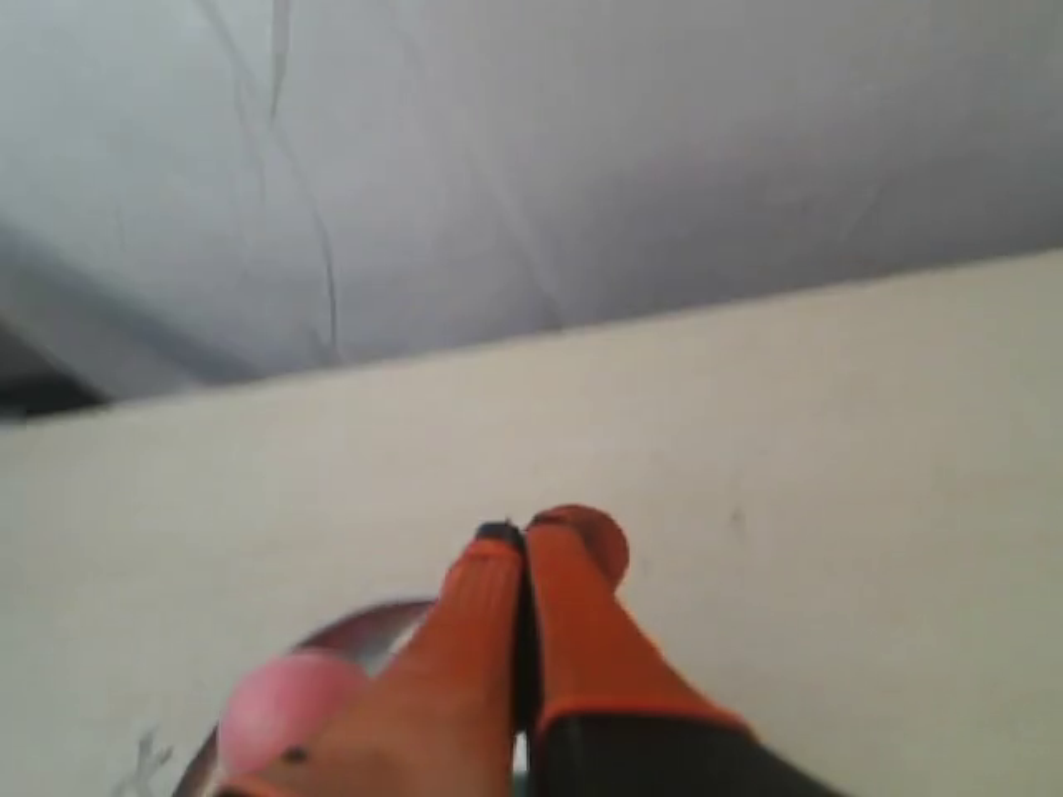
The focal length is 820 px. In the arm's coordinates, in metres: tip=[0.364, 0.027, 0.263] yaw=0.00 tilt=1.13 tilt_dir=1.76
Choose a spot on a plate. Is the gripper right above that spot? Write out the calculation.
Plate: at (357, 631)
Going straight down, the gripper lands: below the picture
Error right in the picture ≈ -0.214 m
Error up in the picture ≈ 0.151 m
Picture right, in the arm's axes = (cos(yaw), sin(yaw)) = (cos(0.00), sin(0.00)) = (1.000, 0.000)
Picture up, in the arm's axes = (-sin(yaw), cos(yaw)) = (0.000, 1.000)
Move = error right * picture right + error up * picture up = -0.214 * (1.000, 0.000) + 0.151 * (0.000, 1.000) = (-0.214, 0.151) m
New position = tip + move = (0.364, 0.027) + (-0.214, 0.151) = (0.150, 0.178) m
Distance to move = sqrt((-0.214)^2 + 0.151^2) = 0.262 m
Lined up (within 0.02 m)? 0.262 >= 0.02, so no
